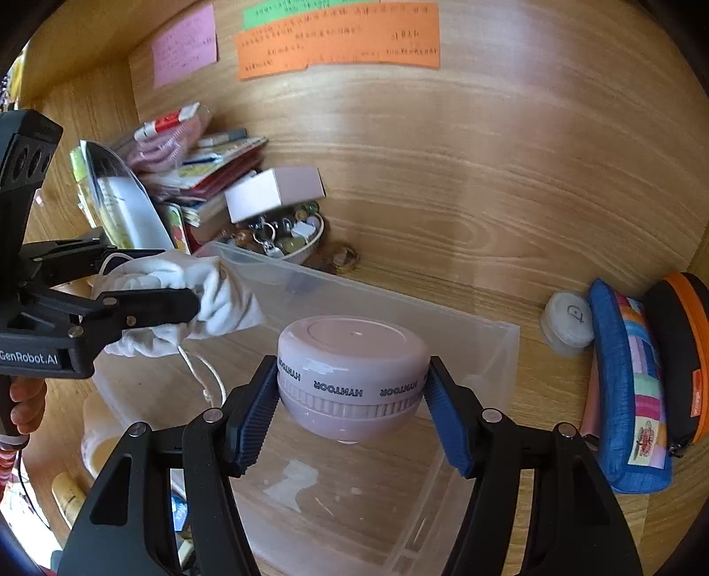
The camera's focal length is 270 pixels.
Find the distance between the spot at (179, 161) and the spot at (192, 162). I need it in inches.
Approximately 0.6 in.
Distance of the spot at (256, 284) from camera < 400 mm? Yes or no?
yes
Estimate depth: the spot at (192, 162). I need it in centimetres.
21.7 cm, roughly.
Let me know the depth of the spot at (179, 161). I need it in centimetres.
It's roughly 21.0 cm from the lens.
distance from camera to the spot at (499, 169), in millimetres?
Maybe 188 mm.
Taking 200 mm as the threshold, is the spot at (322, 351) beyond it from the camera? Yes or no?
no
